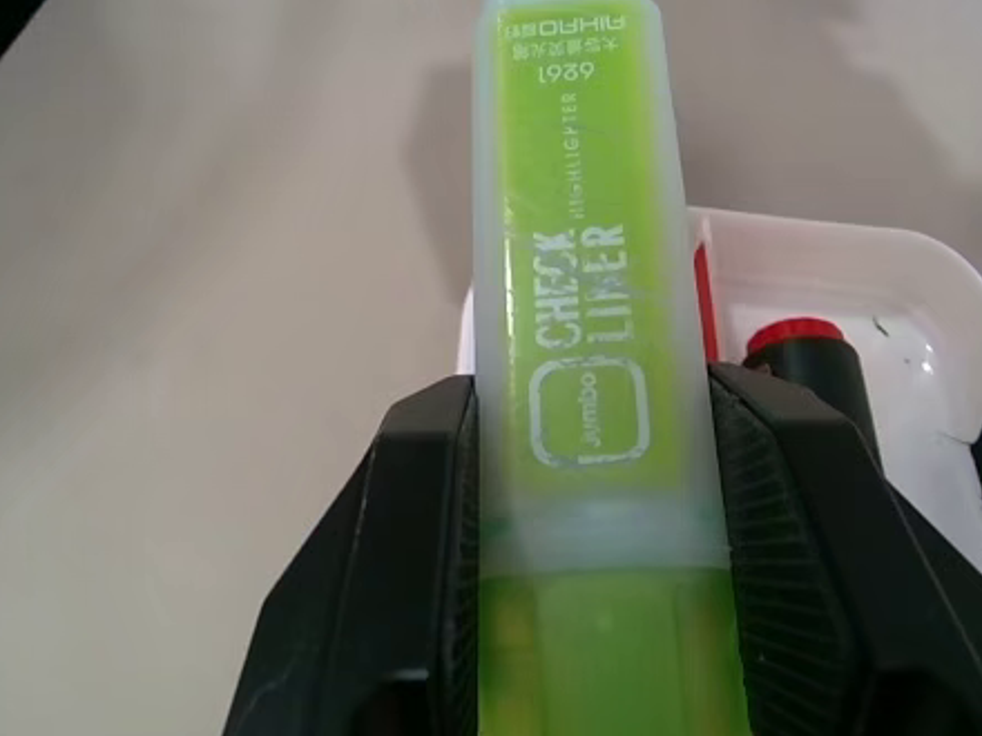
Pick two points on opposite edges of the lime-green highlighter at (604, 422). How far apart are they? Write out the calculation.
Actual span ≈ 2.4 cm
Opposite edges: (480, 422), (713, 422)
Span in pixels = 713 - 480 = 233 px
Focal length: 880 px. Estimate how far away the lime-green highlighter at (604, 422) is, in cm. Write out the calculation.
Distance = focal length × actual span / span in pixels = 880 × 2.4 / 233 = 9.1 cm
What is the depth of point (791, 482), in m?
0.071
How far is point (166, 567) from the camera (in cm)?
13.1
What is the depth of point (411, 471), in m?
0.076
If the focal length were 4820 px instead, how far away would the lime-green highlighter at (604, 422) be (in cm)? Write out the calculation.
Distance = focal length × actual span / span in pixels = 4820 × 2.4 / 233 = 49.6 cm
